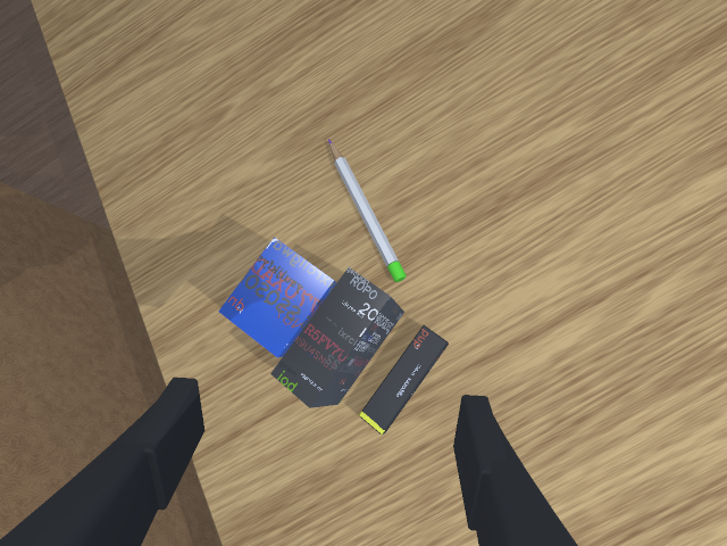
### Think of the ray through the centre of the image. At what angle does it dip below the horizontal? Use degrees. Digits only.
70

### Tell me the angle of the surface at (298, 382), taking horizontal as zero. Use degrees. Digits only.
0

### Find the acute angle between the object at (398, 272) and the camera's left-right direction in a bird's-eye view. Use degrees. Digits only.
65

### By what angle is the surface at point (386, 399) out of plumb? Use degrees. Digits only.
90

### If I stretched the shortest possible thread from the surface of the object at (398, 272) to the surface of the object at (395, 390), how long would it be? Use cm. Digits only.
3.9

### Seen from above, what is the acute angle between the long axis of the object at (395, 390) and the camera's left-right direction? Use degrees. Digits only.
53

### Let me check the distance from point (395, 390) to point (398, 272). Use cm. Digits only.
8.4

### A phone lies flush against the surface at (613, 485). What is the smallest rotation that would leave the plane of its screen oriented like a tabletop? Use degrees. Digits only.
0

